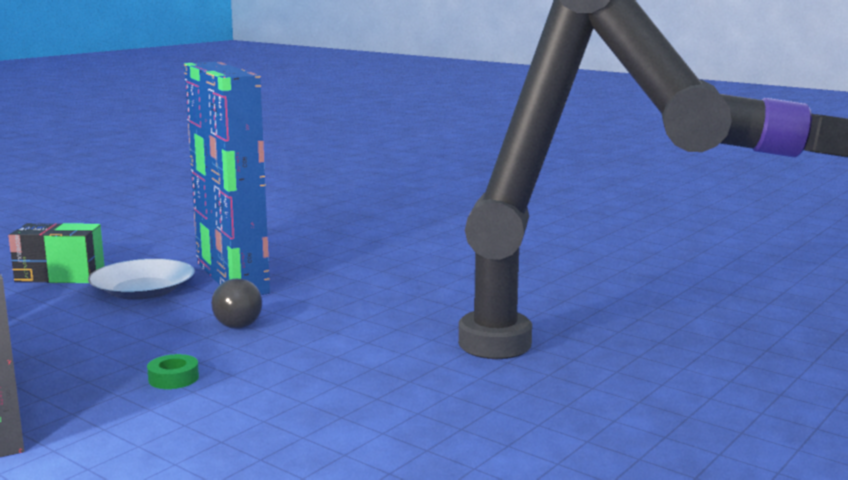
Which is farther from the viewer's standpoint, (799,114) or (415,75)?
(415,75)

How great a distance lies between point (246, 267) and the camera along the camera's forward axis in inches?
55.74

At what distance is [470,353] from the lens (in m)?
1.224

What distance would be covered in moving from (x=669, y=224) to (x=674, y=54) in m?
0.769

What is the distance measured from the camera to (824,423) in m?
1.052

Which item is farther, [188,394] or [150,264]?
[150,264]

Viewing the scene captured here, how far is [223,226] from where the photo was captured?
1.419 m

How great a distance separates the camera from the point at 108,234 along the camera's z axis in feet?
5.717

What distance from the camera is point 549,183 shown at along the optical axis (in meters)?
2.130

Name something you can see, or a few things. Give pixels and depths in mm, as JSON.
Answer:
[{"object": "ball", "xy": [236, 303], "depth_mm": 1275}]

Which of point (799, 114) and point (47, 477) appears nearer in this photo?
point (47, 477)

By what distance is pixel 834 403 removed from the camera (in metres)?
1.099

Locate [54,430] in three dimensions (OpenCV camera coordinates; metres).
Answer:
(-0.387, 0.200, 1.033)

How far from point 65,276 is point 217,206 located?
267mm

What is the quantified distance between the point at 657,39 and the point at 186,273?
0.778 meters

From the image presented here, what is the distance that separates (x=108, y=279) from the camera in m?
1.471

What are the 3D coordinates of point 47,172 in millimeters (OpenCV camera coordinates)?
(-849, -152, 2224)

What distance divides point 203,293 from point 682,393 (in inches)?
27.69
